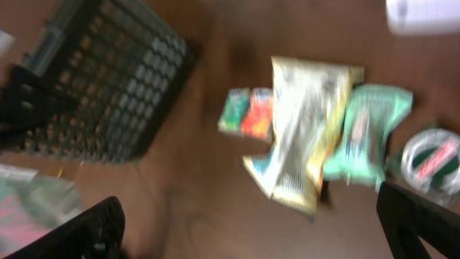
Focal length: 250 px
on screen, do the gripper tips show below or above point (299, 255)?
Above
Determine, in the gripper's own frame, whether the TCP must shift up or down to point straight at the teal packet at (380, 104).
Down
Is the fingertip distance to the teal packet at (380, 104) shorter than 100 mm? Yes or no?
No
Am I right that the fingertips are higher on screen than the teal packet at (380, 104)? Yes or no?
No
